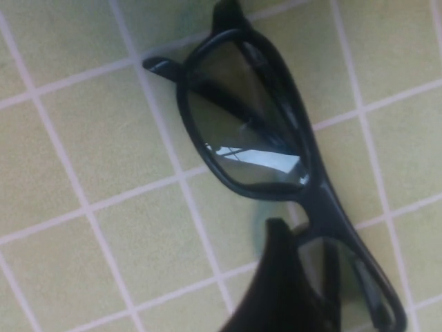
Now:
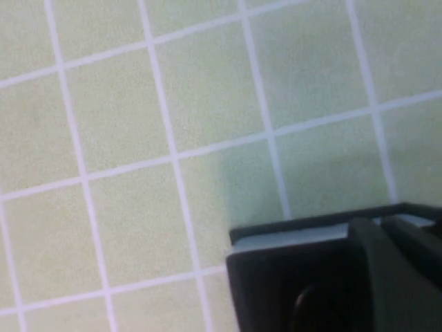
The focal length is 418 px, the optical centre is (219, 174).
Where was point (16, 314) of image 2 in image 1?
out of view
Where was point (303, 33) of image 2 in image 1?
out of view
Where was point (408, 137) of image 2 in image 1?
out of view
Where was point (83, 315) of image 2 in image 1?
out of view
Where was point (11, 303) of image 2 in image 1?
out of view
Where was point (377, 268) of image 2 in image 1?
on the gripper
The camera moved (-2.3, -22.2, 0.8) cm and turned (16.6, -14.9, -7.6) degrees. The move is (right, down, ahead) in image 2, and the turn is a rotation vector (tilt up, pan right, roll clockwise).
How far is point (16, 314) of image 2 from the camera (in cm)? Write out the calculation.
In image 1: out of view, so can't triangulate
Estimated depth: about 17.7 cm
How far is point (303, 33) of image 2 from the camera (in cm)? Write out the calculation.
In image 1: out of view, so can't triangulate
Estimated depth: about 16.2 cm
